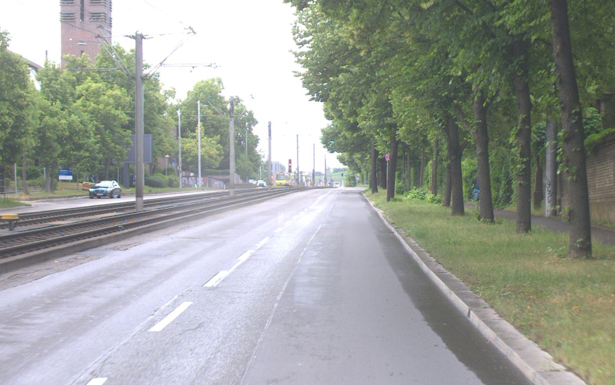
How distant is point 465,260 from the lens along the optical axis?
70.8ft

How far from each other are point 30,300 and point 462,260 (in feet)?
27.6

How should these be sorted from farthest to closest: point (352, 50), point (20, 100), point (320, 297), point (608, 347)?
1. point (20, 100)
2. point (352, 50)
3. point (320, 297)
4. point (608, 347)

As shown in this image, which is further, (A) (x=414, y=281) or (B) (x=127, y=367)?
(A) (x=414, y=281)

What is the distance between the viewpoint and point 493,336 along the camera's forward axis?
12.8 metres

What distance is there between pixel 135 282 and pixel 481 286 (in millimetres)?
4826

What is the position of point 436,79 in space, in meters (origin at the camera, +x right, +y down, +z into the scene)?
(3.67, -3.19, 38.33)

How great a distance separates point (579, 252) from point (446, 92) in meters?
15.8

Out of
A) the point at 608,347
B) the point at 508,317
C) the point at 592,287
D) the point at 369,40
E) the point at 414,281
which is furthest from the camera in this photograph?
the point at 369,40

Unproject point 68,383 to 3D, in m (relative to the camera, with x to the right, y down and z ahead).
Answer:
(-1.77, 1.40, 9.98)

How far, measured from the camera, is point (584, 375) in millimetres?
9472

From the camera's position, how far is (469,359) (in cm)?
1123

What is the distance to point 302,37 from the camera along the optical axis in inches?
1755

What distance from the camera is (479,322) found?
1407cm

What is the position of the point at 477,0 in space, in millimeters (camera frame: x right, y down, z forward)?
(3558, -3973, 28152)

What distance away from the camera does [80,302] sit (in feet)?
52.5

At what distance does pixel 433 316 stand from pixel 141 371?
496cm

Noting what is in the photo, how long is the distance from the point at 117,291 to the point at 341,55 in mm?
26565

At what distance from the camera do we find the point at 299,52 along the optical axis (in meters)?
44.6

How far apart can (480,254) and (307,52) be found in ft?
76.0

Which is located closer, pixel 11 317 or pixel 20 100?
pixel 11 317

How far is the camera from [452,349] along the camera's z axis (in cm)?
1188

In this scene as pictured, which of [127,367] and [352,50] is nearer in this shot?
[127,367]
